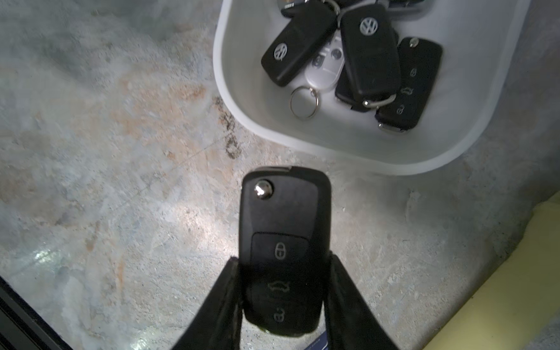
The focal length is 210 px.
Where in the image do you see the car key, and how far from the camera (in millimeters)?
(283, 218), 78 millimeters

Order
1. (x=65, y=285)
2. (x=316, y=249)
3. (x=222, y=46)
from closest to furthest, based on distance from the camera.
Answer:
1. (x=316, y=249)
2. (x=222, y=46)
3. (x=65, y=285)

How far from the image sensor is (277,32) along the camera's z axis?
0.633 feet

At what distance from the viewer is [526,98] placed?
183mm

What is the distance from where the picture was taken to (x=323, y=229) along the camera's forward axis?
3.10 inches

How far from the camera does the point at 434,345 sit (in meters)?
0.17

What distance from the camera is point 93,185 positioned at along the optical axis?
21.2 centimetres

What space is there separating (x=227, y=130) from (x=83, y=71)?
167 mm

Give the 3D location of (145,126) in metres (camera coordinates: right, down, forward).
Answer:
(-0.134, -0.045, 0.212)

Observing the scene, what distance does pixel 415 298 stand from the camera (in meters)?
0.18

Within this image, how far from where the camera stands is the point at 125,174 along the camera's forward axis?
0.21 meters

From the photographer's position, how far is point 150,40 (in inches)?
8.53

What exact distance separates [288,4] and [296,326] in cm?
21.6

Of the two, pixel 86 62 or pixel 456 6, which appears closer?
pixel 456 6

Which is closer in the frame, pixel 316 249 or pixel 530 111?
pixel 316 249

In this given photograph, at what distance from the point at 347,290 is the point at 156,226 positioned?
0.636 ft

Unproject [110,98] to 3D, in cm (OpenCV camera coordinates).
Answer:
(-17.3, -7.3, 21.6)

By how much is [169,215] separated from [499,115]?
0.995 ft
